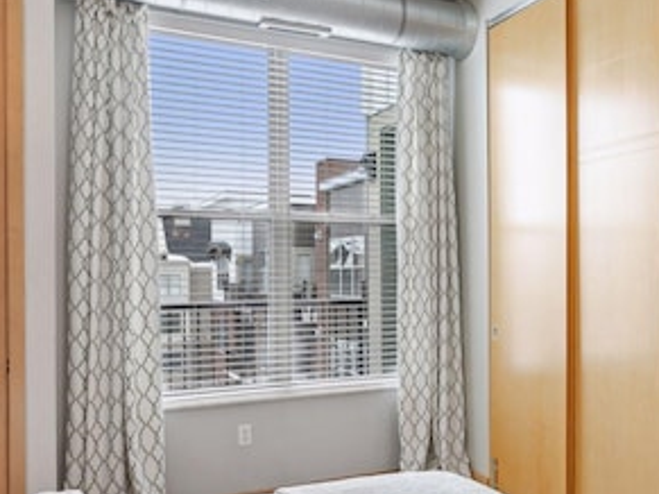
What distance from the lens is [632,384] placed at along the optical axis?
3.07 meters

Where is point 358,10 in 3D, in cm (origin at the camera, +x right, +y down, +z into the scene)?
(17, -124, 398)

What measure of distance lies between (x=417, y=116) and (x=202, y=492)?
239cm

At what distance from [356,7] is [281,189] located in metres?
1.05

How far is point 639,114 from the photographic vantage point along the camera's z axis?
3071 mm

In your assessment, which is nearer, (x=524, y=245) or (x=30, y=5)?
(x=30, y=5)

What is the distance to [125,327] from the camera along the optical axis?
365 centimetres

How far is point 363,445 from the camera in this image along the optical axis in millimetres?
4268

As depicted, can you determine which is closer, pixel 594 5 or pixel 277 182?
pixel 594 5

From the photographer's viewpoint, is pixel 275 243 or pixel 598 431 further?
pixel 275 243

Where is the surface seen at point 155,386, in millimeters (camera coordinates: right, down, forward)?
(-826, 679, 3675)

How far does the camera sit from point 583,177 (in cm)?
343

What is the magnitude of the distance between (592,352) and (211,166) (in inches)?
86.1

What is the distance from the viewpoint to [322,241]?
431cm

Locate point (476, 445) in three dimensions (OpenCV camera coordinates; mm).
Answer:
(878, 1177, 4262)

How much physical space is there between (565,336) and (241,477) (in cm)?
187

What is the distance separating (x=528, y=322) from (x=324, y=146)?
155 cm

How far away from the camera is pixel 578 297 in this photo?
3444 millimetres

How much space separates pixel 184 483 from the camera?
3.87m

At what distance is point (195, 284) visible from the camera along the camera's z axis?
4.00 meters

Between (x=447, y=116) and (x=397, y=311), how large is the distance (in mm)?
1197
